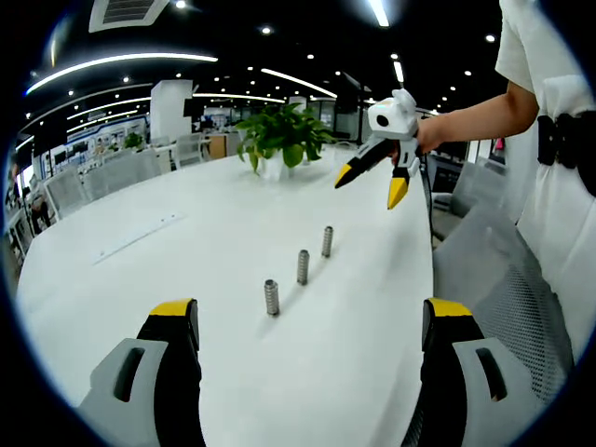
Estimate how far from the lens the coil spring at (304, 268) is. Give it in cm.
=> The coil spring at (304, 268) sits about 26.9 cm away.
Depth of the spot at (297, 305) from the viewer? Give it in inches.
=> Somewhere near 9.8 in.
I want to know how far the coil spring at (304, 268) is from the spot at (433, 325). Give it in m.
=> Just about 0.210 m.
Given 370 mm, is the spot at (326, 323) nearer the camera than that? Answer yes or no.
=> yes
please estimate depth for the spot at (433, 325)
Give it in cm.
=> About 6.9 cm.
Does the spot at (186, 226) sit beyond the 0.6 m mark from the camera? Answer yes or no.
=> no
